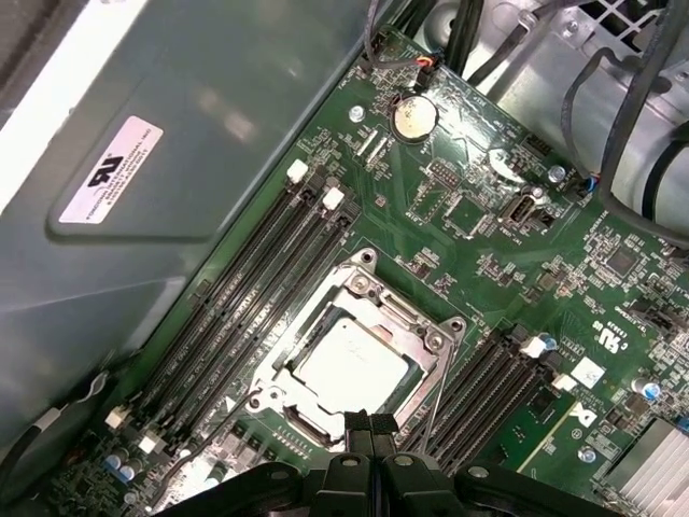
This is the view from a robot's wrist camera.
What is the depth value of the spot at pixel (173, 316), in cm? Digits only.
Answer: 21.6
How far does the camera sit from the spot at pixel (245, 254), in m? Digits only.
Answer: 0.209
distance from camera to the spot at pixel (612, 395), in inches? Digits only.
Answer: 8.3
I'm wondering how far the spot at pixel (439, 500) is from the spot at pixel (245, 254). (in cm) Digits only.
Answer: 15.0
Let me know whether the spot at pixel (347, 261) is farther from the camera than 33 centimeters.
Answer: No.
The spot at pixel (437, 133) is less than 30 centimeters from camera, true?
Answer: Yes.
